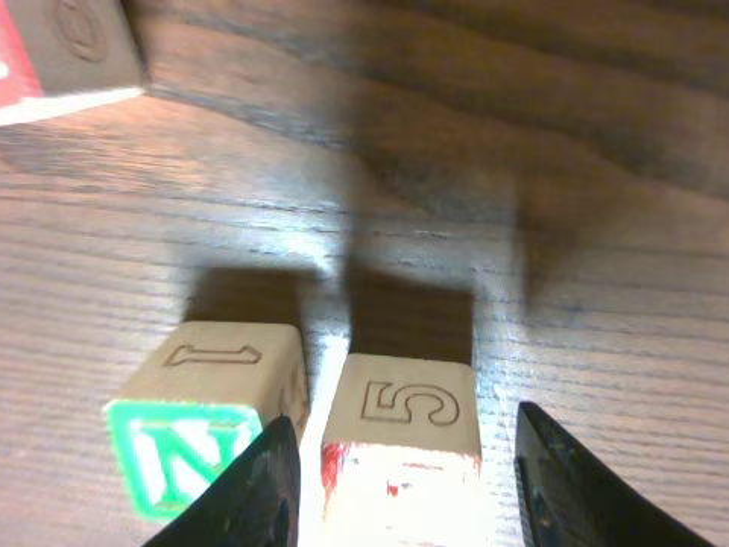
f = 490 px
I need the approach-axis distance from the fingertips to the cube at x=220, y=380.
Approximately 0.5 centimeters.

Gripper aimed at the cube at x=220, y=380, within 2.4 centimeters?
No.

